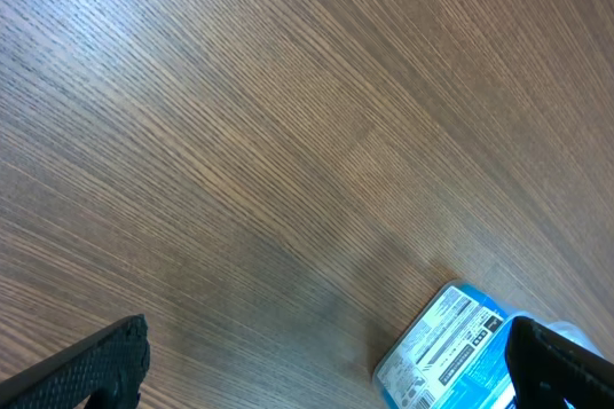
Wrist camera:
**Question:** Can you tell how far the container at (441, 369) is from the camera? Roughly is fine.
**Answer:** 10 inches

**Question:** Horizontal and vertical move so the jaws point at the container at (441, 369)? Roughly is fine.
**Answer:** right 3 inches, down 6 inches

